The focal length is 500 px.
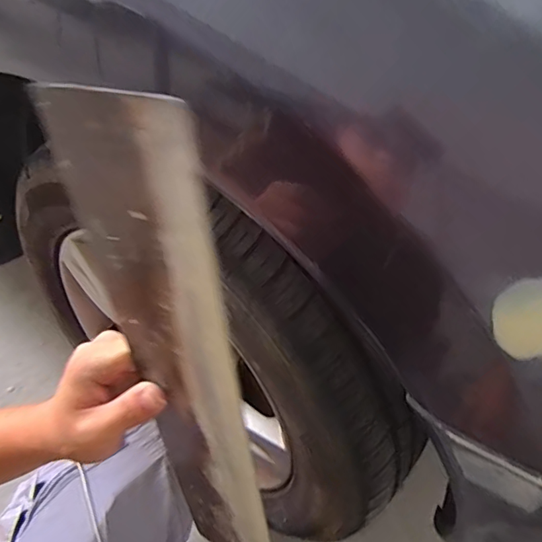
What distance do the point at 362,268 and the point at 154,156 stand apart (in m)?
0.468

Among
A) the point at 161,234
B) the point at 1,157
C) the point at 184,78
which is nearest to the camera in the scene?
the point at 161,234

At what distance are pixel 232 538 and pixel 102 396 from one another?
15.3 cm

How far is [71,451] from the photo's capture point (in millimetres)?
317

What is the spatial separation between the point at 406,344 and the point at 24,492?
523mm

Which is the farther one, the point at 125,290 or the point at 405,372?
the point at 405,372

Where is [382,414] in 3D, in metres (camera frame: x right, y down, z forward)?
(0.110, 0.143, 0.496)

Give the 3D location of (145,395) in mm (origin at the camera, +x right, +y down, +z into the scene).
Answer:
(-74, 74, 290)

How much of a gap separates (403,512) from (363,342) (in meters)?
0.579

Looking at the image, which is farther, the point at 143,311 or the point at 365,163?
the point at 365,163

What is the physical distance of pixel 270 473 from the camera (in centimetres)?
67.2

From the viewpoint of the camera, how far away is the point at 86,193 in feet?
0.739

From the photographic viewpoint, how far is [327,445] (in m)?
0.498

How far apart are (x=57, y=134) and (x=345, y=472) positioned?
436 mm

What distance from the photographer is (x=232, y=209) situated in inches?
18.18

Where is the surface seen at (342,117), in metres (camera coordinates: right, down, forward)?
(0.063, -0.136, 0.450)

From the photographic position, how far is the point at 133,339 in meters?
0.275

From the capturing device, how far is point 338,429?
0.478 meters

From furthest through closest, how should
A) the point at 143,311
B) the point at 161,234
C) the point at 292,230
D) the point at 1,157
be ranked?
the point at 1,157 > the point at 292,230 > the point at 143,311 > the point at 161,234

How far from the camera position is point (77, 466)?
23.07 inches

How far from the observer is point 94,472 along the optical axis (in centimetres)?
59.4

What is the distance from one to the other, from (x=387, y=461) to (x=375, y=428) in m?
0.056

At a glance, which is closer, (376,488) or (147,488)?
(376,488)
